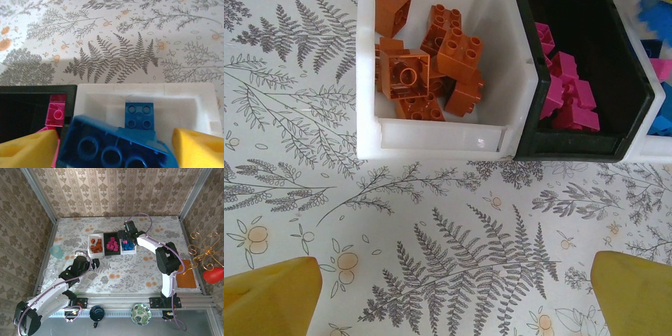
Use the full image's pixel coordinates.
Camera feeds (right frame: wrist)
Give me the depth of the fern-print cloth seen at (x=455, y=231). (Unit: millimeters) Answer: ~214 mm
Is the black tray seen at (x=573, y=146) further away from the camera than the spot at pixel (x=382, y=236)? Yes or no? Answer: yes
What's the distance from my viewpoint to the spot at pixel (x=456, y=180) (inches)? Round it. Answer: ~9 in
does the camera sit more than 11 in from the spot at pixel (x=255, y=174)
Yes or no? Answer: no
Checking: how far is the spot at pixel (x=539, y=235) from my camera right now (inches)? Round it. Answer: ~9 in
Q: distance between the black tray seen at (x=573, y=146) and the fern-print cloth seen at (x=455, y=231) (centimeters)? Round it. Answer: ~13 cm
